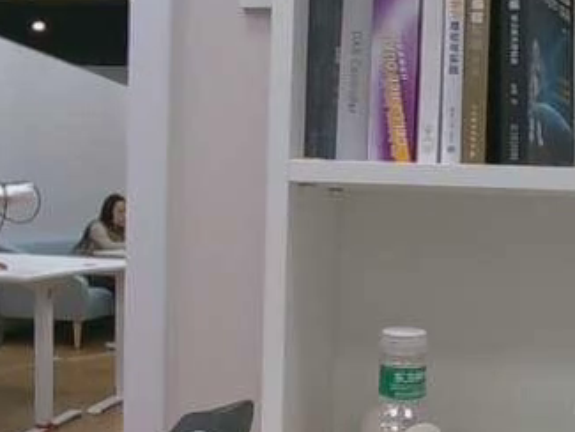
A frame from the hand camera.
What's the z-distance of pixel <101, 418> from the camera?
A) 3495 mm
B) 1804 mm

A

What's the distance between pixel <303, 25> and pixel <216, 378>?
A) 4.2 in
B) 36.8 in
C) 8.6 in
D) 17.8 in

D

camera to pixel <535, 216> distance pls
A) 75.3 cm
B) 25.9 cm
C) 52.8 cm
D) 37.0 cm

A

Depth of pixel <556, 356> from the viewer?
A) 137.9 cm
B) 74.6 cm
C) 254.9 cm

B

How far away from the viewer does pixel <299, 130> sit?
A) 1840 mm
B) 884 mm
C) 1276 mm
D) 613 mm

D

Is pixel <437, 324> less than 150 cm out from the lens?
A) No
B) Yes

B

